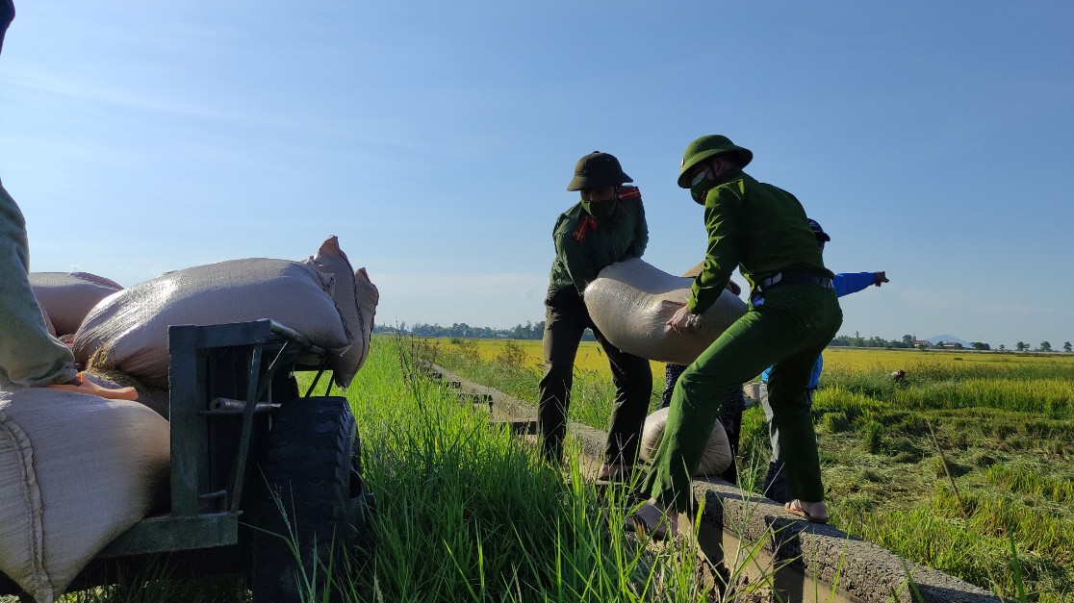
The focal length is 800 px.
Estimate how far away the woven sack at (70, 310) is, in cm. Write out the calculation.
Edge pixels: (32, 287), (123, 287)
True size ≈ 34.8 cm
Apparent size = 123 − 32 = 91 px
Distance = focal length × true size / apparent size = 800 × 34.8 / 91 = 305.9 cm
